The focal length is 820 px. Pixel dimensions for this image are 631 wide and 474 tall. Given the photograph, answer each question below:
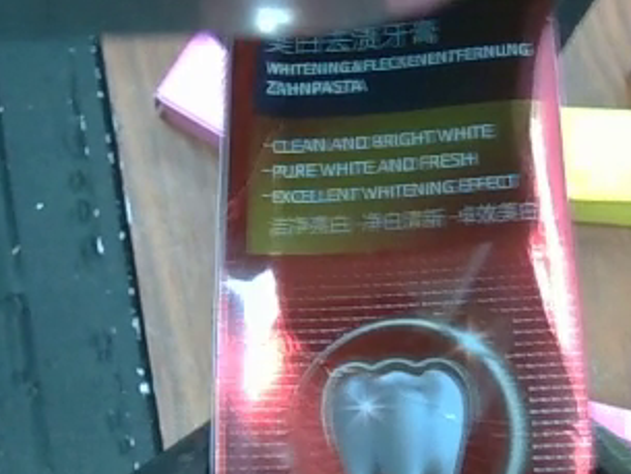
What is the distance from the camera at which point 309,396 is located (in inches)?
4.51

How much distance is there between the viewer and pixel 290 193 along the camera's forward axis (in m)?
0.128

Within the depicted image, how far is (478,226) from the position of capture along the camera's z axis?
0.398 ft

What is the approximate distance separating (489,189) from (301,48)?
3.9 centimetres

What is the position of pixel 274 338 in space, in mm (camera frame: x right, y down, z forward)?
(-6, 15, 119)

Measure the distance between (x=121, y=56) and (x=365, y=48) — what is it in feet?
0.759

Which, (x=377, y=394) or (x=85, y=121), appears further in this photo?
(x=85, y=121)

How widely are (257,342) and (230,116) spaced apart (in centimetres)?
3.8

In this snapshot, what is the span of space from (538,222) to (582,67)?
0.831 ft

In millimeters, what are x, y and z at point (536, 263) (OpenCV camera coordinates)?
(33, 4, 118)

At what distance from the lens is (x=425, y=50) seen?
133 millimetres

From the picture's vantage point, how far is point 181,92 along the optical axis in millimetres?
312

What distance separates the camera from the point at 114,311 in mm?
325

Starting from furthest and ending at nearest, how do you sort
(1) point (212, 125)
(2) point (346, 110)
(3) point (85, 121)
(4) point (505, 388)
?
(3) point (85, 121), (1) point (212, 125), (2) point (346, 110), (4) point (505, 388)

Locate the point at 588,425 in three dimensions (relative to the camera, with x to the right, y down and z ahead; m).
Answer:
(0.038, 0.026, 0.109)

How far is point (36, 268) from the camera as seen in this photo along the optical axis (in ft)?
1.069

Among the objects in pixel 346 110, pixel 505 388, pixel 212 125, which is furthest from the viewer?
pixel 212 125

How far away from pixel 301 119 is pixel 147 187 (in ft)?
0.703

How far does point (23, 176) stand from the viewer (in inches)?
13.10

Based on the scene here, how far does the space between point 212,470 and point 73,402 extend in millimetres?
222

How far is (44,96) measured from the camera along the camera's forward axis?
0.340 m

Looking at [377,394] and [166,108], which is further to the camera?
[166,108]

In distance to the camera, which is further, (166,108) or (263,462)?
(166,108)
